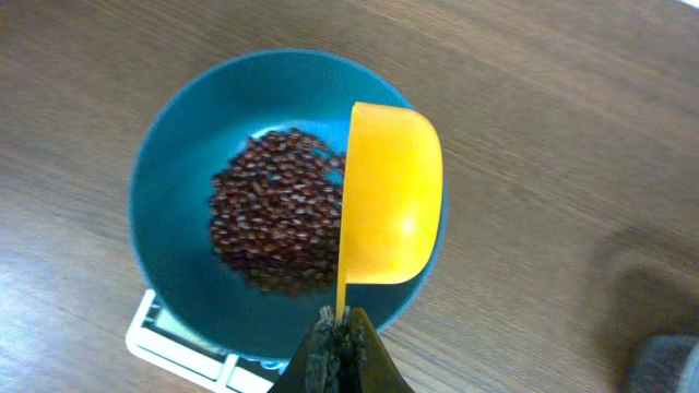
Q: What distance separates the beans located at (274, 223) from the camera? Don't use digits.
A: ten inches
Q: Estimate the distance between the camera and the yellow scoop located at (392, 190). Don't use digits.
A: four inches
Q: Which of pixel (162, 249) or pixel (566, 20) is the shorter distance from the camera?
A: pixel (162, 249)
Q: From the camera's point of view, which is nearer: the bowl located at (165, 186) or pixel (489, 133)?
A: the bowl located at (165, 186)
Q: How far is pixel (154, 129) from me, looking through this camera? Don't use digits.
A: seven inches
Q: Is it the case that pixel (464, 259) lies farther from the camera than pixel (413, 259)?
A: yes
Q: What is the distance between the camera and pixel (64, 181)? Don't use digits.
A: eleven inches
